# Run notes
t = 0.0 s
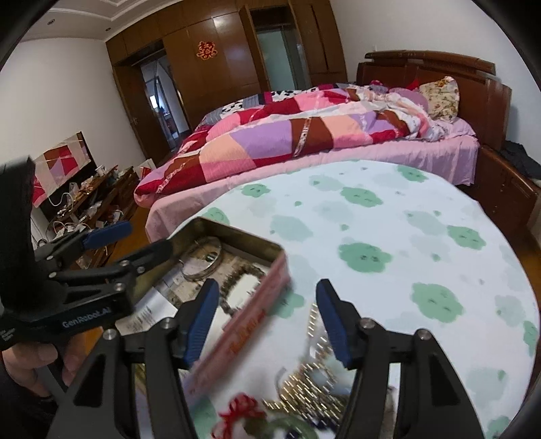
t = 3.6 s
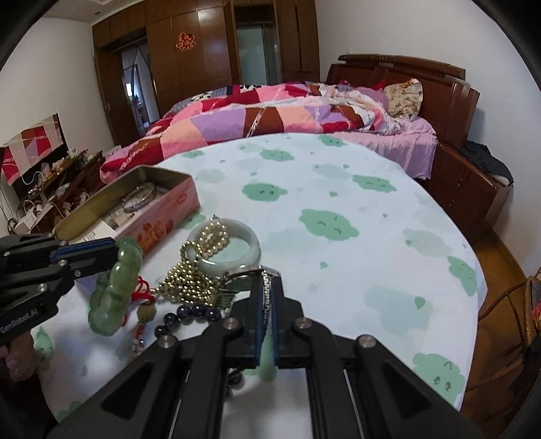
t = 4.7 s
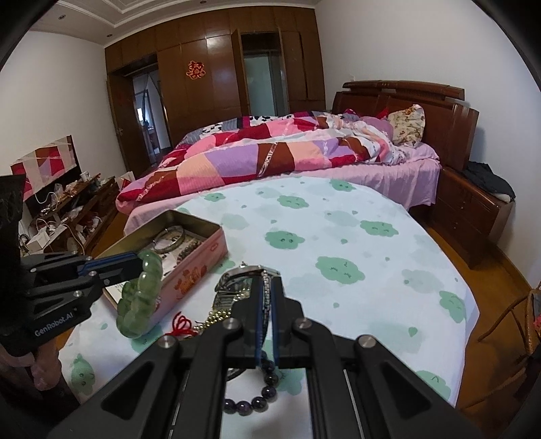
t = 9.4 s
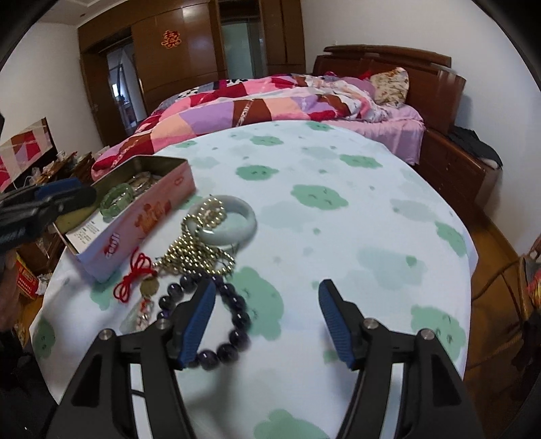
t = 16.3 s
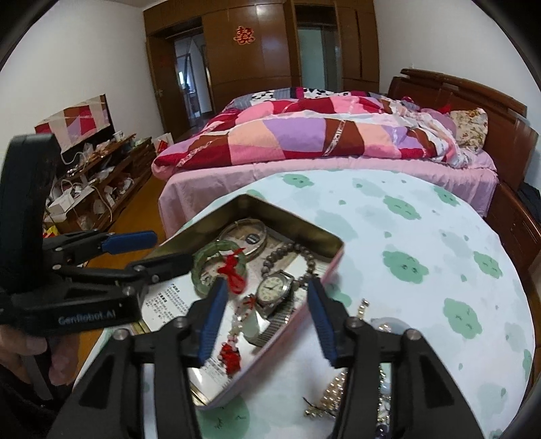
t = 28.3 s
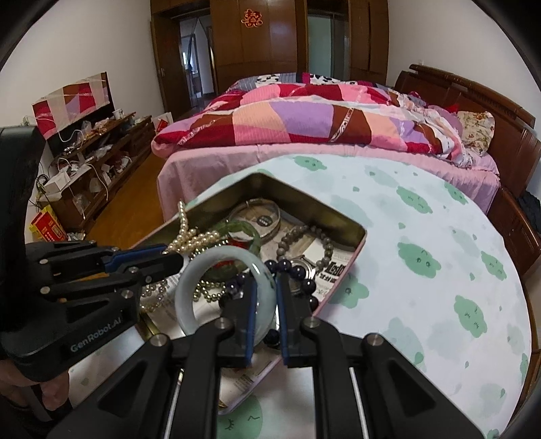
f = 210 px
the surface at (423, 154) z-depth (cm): 72
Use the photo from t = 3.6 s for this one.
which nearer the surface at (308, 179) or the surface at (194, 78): surface at (308, 179)
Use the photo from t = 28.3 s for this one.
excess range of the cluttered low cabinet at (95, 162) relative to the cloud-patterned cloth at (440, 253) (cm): 94
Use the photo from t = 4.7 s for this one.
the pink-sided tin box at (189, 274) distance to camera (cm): 26
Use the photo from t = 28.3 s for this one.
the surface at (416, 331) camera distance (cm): 14
